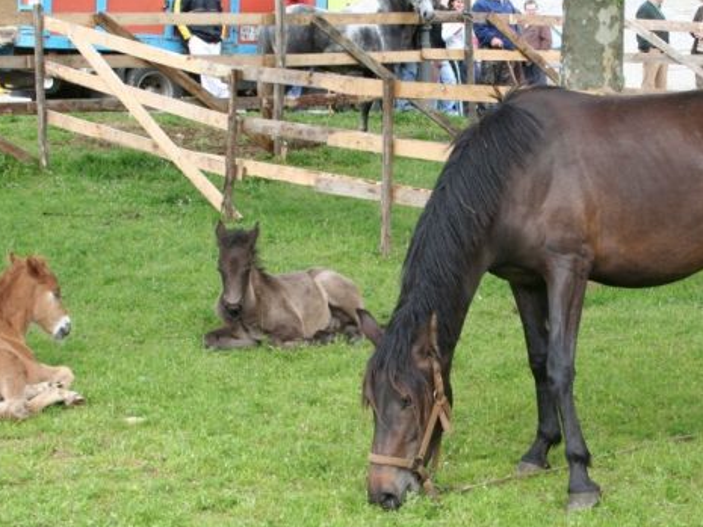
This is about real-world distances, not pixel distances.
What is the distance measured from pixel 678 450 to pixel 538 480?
0.91m

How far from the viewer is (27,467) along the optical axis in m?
7.09

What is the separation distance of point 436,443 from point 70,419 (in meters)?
2.53

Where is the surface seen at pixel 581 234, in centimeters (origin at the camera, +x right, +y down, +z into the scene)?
(119, -15, 686)

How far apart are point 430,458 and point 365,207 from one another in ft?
26.9

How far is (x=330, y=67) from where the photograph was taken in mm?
20014

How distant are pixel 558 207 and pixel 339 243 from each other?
6195 mm

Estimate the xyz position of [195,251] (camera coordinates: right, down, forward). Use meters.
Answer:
(-1.46, -0.11, 12.60)

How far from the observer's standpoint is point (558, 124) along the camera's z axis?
7075 mm

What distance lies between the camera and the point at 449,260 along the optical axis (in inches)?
260

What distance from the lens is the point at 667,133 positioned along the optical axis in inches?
285

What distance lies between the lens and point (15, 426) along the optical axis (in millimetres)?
7901

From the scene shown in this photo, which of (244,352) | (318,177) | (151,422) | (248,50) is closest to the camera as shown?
(151,422)

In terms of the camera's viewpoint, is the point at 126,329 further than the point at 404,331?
Yes

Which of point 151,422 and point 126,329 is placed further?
point 126,329

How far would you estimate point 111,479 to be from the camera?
6.90 meters

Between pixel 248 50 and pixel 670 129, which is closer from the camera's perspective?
pixel 670 129

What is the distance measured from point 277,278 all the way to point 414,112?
10.8m

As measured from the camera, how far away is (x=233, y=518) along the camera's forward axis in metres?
6.32

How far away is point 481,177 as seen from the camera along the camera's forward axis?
22.2 feet

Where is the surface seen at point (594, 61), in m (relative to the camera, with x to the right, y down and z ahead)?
(1.93, -1.60, 10.48)

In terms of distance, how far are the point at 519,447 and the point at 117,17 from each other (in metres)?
9.67

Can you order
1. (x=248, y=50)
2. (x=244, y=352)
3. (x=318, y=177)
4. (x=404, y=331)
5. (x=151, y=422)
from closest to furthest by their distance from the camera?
(x=404, y=331)
(x=151, y=422)
(x=244, y=352)
(x=318, y=177)
(x=248, y=50)
